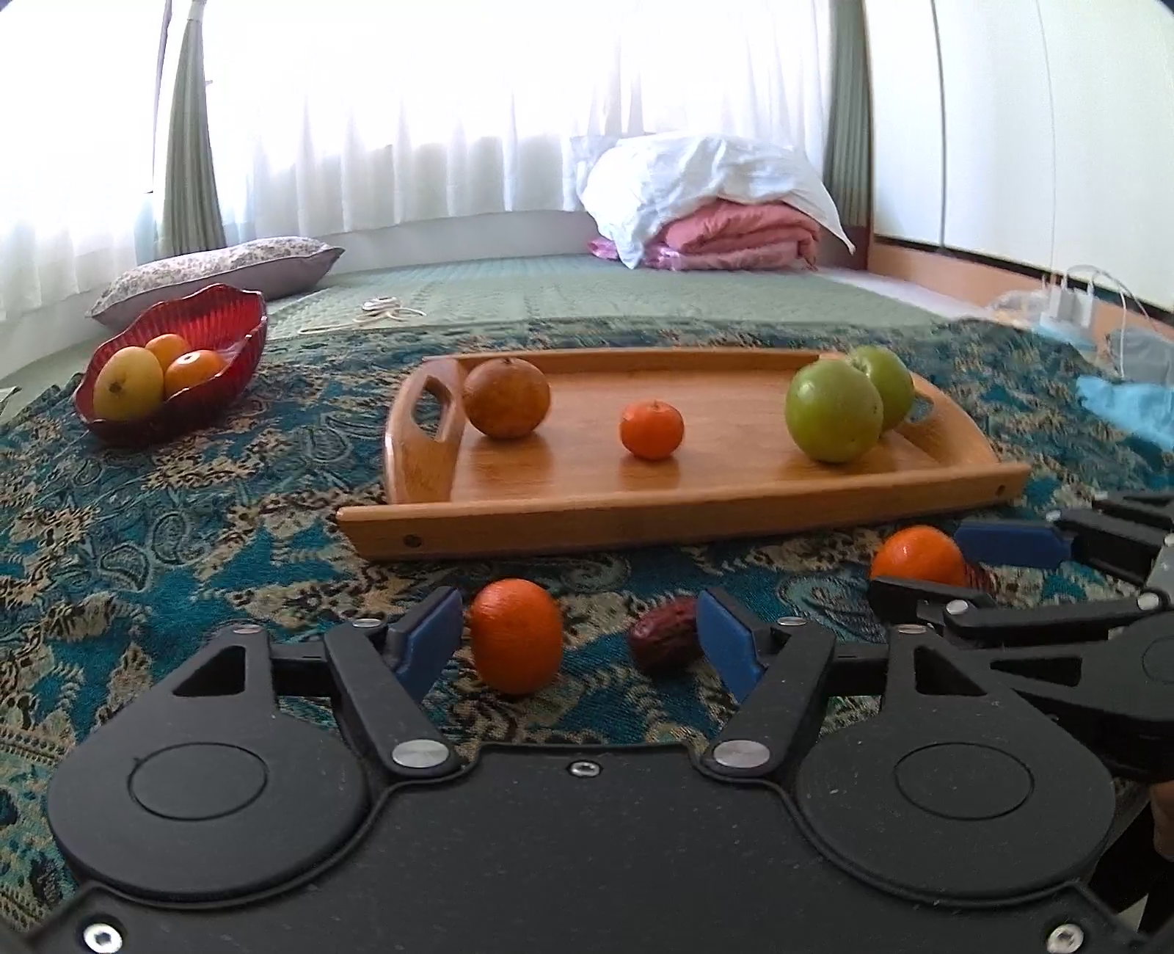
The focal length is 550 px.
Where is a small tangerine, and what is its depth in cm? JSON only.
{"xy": [651, 430], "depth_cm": 29.0}
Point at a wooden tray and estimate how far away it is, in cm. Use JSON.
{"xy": [573, 505], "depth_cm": 22.2}
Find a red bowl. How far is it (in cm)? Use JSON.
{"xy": [221, 329], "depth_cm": 47.5}
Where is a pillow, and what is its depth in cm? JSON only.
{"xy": [221, 267], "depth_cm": 104.1}
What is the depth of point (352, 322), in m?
0.760
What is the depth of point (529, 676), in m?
0.149
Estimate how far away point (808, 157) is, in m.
1.595
